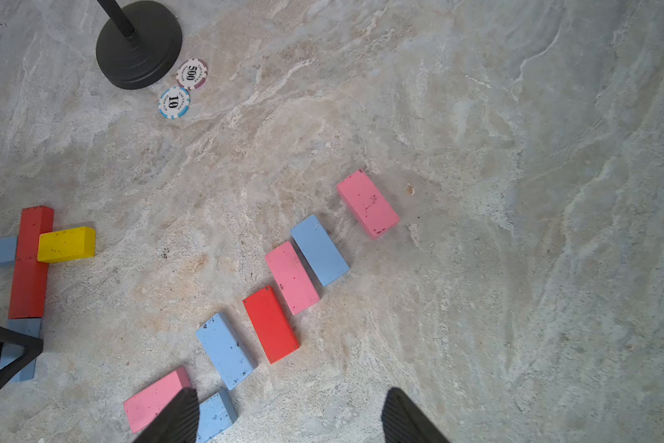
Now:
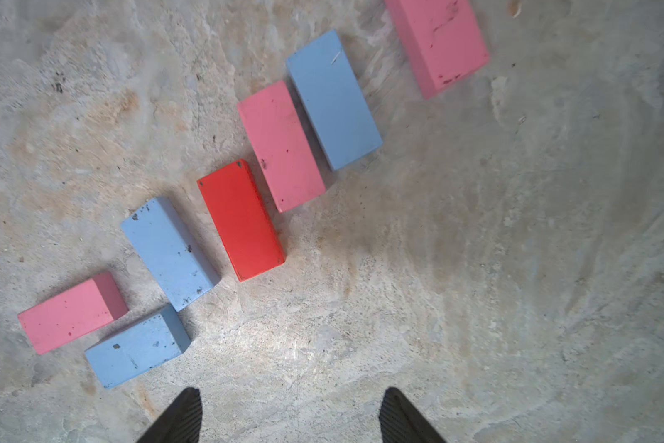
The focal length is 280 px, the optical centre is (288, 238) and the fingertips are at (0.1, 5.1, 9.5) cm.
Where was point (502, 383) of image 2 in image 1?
[478, 435]
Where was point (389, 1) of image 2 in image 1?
[341, 196]
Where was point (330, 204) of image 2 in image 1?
[325, 307]
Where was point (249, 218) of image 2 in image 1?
[275, 320]
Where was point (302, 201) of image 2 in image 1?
[306, 306]
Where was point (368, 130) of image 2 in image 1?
[339, 262]
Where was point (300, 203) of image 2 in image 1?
[305, 308]
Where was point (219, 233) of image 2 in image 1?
[256, 333]
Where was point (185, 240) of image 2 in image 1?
[235, 339]
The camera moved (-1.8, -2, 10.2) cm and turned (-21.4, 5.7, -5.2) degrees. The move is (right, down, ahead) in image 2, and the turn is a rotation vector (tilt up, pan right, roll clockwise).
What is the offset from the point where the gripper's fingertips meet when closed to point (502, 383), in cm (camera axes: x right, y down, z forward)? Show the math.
Match in image 1: (478, 435)
Lens distortion: small
Without the rotation = (478, 435) rotated by (21.4, -5.7, 5.2) degrees = (403, 312)
Shift in x = 403 - 502 = -99 px
Pixels from centre = 403 - 288 = 115 px
Depth = (focal length * move right - pixels from centre * move ahead) / shift = (280 * (-1.8) - 115 * 10.2) / (-99) = (-504 - 1173) / (-99) = -1677 / (-99) = 16.9 cm
Right of the camera ≈ 13.0 cm
Down from the camera ≈ 8.2 cm
Offset = (right, down, depth) - fingertips = (13.0, 8.2, 16.9) - (0.1, 5.1, 9.5) = (12.9, 3.1, 7.4) cm
Would closing now pinch that exact spot? no
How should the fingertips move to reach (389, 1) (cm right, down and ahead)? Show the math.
Match in image 1: (341, 196)
Lens distortion: small, but non-square pixels can throw off triangulation
Estimated depth ≈ 14.5 cm
Right of the camera ≈ 5.3 cm
Down from the camera ≈ -11.5 cm
Offset = (right, down, depth) - fingertips = (5.3, -11.5, 14.5) - (0.1, 5.1, 9.5) = (5.2, -16.6, 5.0) cm
Would closing now pinch that exact spot? no
